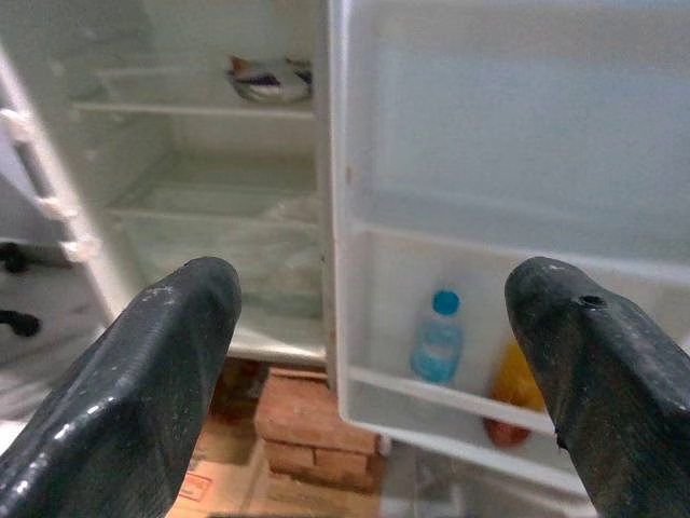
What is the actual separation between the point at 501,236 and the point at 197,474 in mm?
774

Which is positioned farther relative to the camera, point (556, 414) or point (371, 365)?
point (371, 365)

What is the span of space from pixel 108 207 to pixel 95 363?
0.748 meters

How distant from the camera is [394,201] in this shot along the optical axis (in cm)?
44.1

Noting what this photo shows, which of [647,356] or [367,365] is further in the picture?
[367,365]

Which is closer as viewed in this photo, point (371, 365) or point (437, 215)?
point (437, 215)

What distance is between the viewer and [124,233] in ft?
2.545

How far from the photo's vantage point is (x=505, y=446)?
56.6 centimetres

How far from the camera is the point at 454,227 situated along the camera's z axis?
0.423 m

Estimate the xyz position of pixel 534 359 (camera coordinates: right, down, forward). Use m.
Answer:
(0.039, 0.021, 0.092)

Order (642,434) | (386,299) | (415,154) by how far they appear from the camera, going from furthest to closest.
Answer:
(386,299) > (415,154) > (642,434)

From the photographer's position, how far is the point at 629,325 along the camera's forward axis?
0.068 meters

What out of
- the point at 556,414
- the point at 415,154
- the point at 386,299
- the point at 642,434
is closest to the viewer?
the point at 642,434

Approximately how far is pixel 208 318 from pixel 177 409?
0.057ft

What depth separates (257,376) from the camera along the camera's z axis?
1011mm

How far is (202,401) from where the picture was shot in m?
0.080

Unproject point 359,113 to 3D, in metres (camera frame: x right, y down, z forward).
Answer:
(0.010, -0.127, 0.387)

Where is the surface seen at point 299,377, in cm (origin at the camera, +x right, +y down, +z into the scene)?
(-8.9, 21.6, 80.0)

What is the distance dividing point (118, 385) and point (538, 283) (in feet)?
0.255

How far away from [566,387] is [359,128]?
1.142 ft

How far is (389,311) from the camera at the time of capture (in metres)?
0.552

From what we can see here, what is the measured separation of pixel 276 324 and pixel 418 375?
34.9 cm

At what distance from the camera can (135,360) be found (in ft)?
0.198
